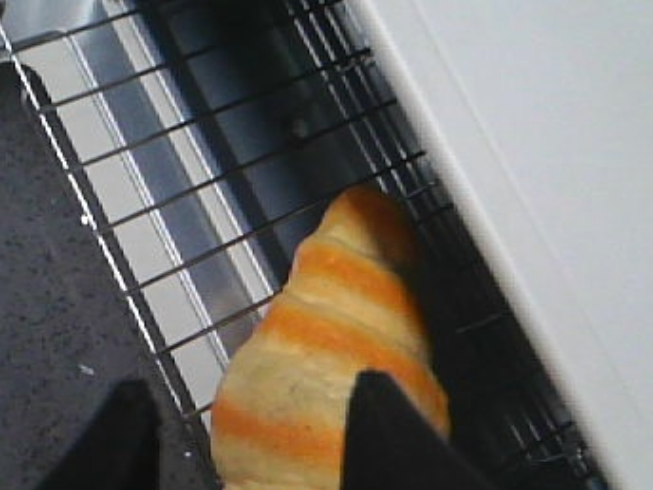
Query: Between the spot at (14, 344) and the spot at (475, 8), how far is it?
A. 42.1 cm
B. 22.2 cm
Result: B
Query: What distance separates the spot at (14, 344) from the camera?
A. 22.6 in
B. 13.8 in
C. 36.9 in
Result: B
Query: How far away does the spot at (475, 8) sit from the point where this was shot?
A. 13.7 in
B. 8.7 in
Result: B
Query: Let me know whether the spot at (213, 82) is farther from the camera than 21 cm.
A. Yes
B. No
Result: A
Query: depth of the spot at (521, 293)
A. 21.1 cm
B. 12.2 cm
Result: A
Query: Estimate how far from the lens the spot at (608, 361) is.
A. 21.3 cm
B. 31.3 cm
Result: A
